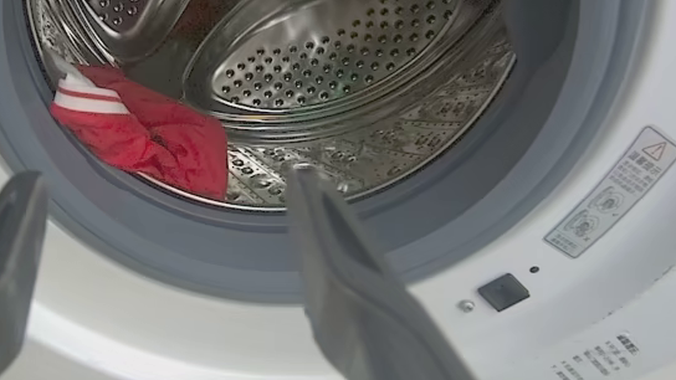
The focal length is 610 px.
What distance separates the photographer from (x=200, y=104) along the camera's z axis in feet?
2.40

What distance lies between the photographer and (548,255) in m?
0.40

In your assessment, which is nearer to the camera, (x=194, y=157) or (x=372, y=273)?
(x=372, y=273)

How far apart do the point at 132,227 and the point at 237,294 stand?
8.2cm

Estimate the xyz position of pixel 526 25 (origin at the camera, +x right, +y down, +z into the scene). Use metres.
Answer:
(0.103, -0.094, 0.379)

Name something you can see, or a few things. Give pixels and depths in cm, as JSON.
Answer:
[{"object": "shiny drum", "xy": [333, 34], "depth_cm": 70.8}]

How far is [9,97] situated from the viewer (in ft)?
1.03

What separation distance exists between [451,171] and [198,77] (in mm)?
399

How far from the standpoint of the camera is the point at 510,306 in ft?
1.37

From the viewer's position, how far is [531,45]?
1.246 ft

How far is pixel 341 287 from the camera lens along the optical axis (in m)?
0.08

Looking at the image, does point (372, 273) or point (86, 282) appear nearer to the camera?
point (372, 273)

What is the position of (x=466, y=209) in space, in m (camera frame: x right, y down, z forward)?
(0.070, 0.011, 0.379)

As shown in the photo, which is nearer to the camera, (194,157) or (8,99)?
(8,99)

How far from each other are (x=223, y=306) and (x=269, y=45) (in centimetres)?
37.8

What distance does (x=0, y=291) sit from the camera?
0.256 ft

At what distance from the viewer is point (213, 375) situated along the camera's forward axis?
1.442ft

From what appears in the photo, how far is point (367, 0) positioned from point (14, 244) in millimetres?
650
